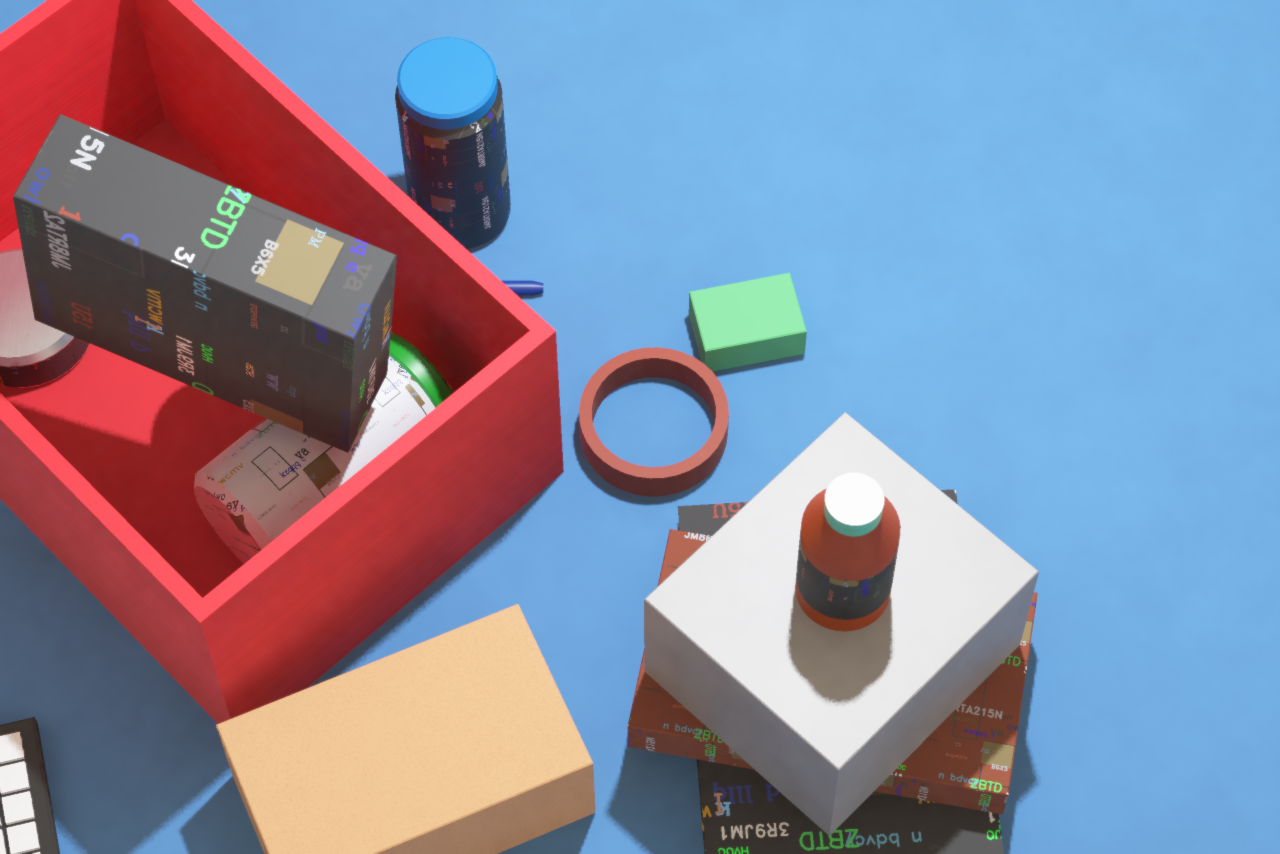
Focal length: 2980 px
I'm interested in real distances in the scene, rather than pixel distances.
* **distance between the spot at pixel 454,135 and the spot at pixel 71,182:** 1 ft.
* **distance between the spot at pixel 31,529 and the box seen at 205,282:** 1 ft.
* **distance between the spot at pixel 453,313 and the spot at pixel 194,151:** 1 ft.
* **the jar seen at 454,138 range from camera:** 6 ft.
